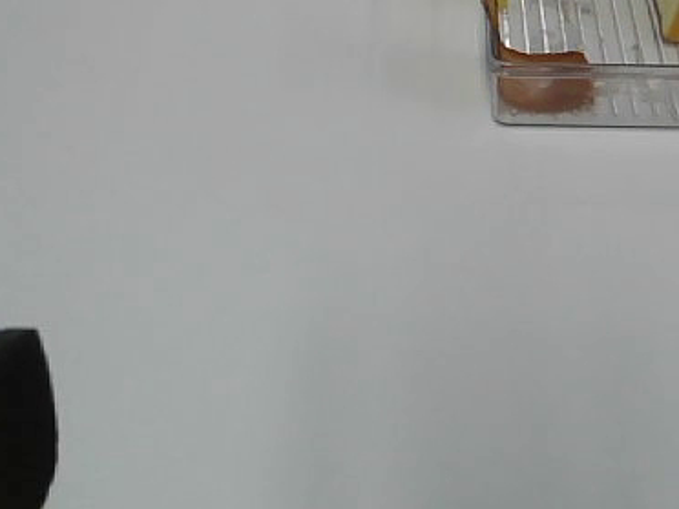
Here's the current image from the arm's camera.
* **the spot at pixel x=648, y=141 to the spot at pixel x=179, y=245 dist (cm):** 24.5
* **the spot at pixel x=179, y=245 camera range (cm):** 43.4
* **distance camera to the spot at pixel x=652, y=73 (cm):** 43.3
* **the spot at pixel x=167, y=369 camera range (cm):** 39.9
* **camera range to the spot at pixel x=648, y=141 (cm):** 46.1
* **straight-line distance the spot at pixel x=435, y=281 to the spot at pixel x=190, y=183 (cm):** 13.3
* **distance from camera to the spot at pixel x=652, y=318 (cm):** 40.3
